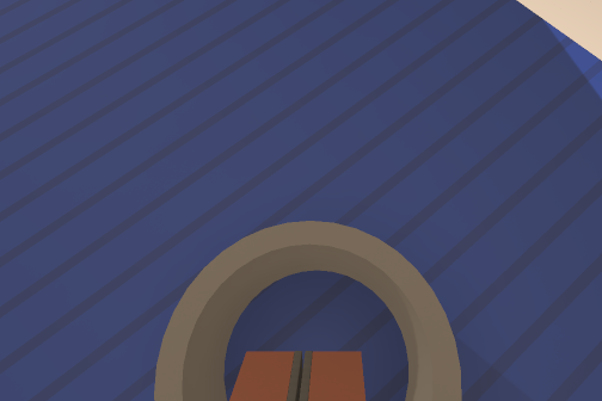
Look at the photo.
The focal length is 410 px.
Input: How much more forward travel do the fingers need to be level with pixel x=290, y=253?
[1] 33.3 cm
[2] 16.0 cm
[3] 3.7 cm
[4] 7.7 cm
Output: 3
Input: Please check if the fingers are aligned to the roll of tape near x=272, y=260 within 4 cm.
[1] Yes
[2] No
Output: 1
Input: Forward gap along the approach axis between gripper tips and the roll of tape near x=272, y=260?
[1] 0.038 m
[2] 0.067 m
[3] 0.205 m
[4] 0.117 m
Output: 1
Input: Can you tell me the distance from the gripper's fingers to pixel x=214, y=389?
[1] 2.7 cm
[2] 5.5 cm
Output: 2
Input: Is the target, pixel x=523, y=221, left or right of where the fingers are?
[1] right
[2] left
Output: 1
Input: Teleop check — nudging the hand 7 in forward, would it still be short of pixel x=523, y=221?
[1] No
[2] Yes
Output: 1
